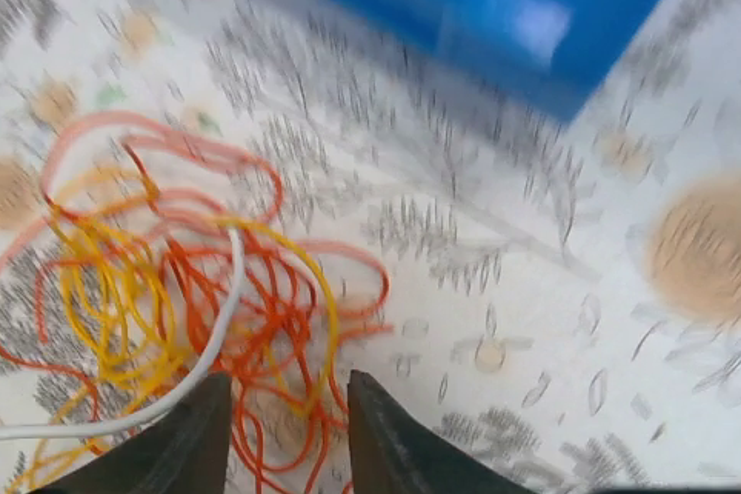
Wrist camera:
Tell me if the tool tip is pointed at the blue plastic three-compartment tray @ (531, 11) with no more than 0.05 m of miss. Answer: no
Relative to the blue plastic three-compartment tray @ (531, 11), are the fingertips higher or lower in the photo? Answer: In the photo, the fingertips appear lower than the blue plastic three-compartment tray @ (531, 11).
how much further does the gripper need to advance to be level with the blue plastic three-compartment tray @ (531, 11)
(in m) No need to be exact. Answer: Estimated 0.06 m.
